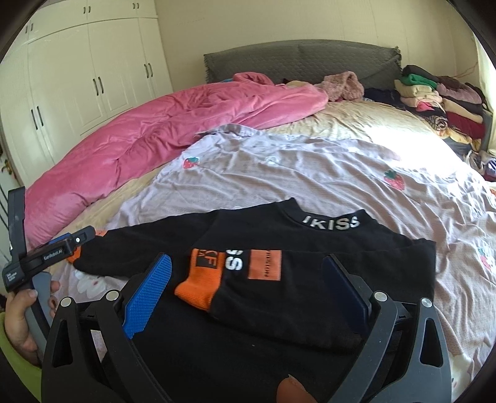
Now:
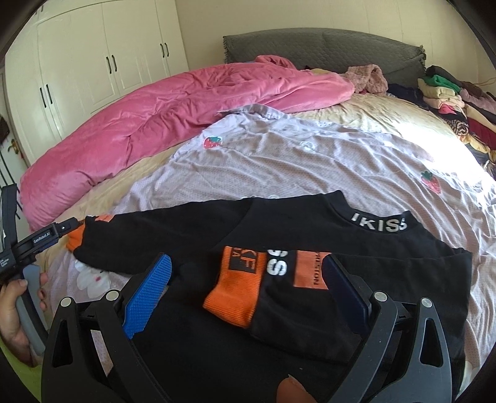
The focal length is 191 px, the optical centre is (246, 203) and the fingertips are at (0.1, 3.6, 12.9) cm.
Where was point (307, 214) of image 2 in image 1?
[262, 220]
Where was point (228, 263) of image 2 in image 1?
[195, 261]
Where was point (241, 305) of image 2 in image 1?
[203, 293]
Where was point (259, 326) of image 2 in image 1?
[217, 309]
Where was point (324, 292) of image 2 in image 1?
[274, 282]
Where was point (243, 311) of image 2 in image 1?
[205, 297]
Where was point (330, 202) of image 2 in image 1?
[282, 208]
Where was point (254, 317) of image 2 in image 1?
[213, 301]
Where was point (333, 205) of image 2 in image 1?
[285, 211]
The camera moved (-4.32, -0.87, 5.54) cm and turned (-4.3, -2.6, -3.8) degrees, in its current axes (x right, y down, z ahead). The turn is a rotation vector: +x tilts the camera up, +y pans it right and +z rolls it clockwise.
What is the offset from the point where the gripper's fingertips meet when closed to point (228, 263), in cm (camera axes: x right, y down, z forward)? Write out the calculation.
Match in image 1: (195, 261)
Lens distortion: too large to triangulate
Depth: about 20.2 cm
Right of the camera: about -2.0 cm
Down from the camera: about 6.5 cm
Offset = (right, down, depth) - fingertips = (-2.0, 6.5, 20.2) - (0.1, 3.6, 12.9) = (-2.1, 2.9, 7.3) cm
Between the fingers? no
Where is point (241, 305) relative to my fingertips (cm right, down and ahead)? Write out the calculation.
Match in image 1: (203, 293)
Lens distortion: too large to triangulate
Depth: about 16.3 cm
Right of the camera: about -0.5 cm
Down from the camera: about 9.7 cm
Offset = (right, down, depth) - fingertips = (-0.5, 9.7, 16.3) - (0.1, 3.6, 12.9) = (-0.6, 6.1, 3.4) cm
Between the fingers? no
